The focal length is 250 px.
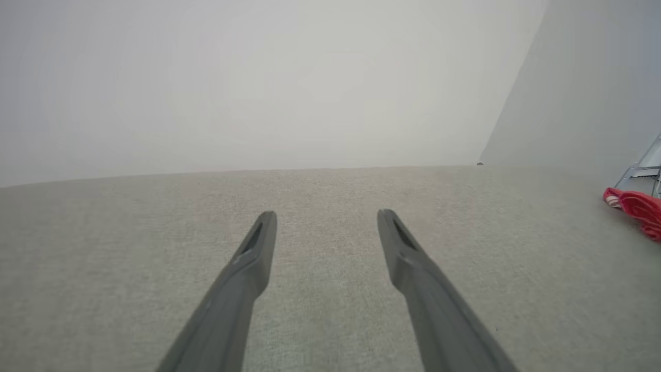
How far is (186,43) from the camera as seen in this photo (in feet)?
1.290

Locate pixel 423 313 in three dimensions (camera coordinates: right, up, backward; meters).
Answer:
(0.024, -0.035, -0.064)

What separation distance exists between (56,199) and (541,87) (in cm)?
90.6

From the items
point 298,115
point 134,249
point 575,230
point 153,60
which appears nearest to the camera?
point 134,249

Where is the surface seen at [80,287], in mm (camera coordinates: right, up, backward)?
(-188, -83, -181)

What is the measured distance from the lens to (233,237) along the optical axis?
0.237 metres

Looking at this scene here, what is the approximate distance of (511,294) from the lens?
0.207 metres

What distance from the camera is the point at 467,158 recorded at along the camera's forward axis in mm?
740

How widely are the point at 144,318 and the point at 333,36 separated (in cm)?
47.2

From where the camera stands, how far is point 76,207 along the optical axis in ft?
0.858

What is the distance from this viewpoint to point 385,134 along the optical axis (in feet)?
1.983

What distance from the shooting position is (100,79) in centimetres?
38.2

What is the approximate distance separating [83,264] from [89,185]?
15.0cm

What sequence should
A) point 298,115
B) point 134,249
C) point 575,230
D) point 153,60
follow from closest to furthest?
point 134,249 → point 575,230 → point 153,60 → point 298,115

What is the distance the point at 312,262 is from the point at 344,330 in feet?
0.206

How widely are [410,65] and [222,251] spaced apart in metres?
0.509

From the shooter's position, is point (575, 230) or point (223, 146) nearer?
point (575, 230)

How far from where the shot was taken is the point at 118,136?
430 mm

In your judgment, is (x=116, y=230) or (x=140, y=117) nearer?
(x=116, y=230)

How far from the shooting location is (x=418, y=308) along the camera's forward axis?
0.067m

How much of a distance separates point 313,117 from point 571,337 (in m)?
0.477

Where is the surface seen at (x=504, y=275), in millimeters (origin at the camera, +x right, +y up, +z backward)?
(158, -89, -223)
